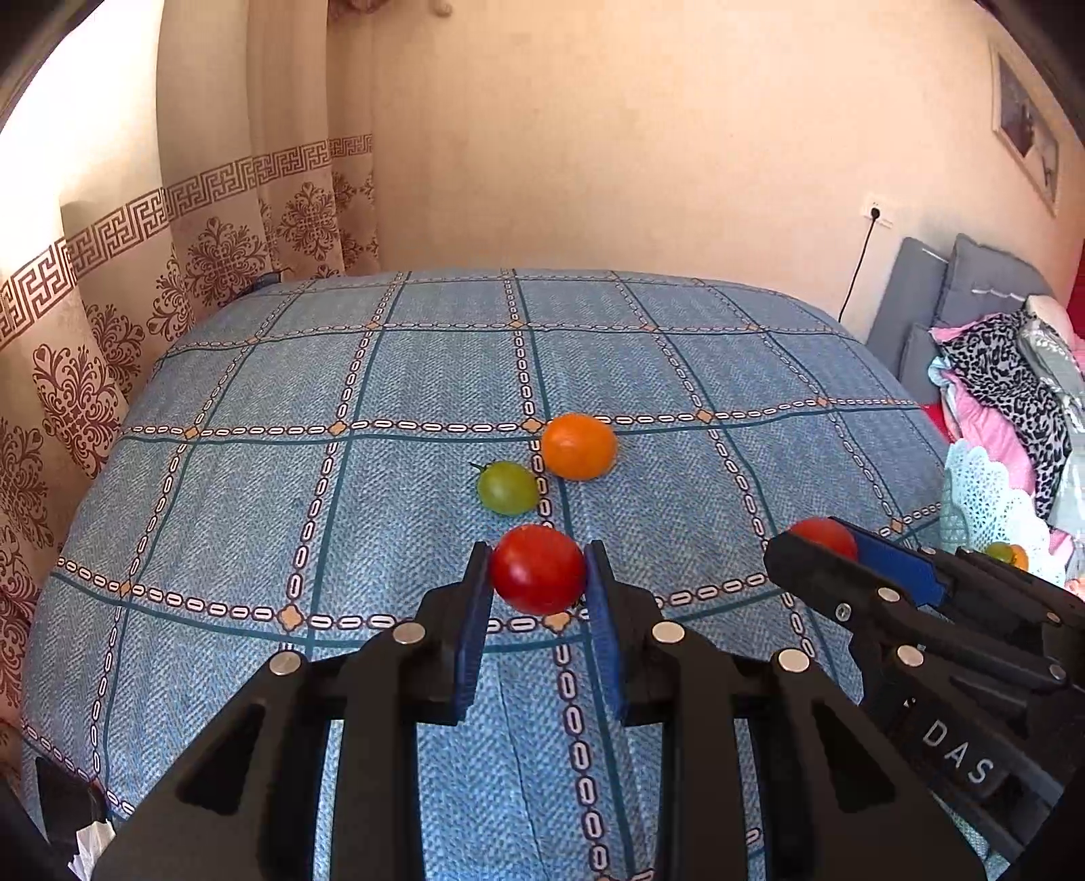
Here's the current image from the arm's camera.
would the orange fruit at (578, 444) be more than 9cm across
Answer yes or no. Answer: no
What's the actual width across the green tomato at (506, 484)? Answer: 3.0cm
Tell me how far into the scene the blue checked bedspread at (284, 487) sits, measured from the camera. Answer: 21.4cm
